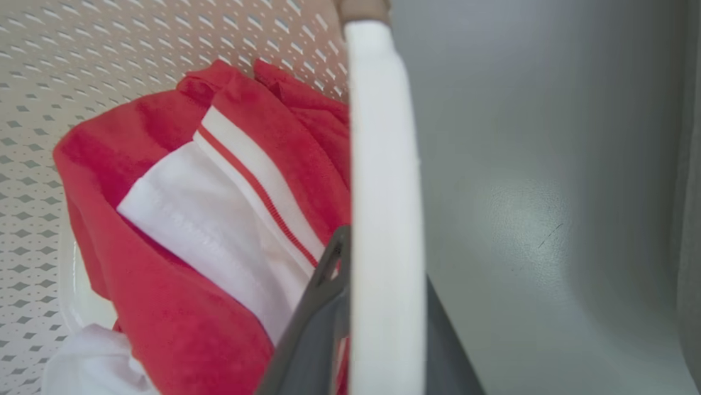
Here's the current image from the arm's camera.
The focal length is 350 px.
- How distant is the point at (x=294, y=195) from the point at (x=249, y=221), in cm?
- Roughly 2.3 cm in a straight line.
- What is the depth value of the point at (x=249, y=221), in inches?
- I'd estimate 6.0 in.
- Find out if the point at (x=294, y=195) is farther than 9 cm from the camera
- Yes.
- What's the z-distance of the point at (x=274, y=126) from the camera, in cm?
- 16.0 cm from the camera.
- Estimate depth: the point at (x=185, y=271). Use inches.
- Close to 5.5 in.
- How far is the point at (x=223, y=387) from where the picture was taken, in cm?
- It's 12.1 cm away.
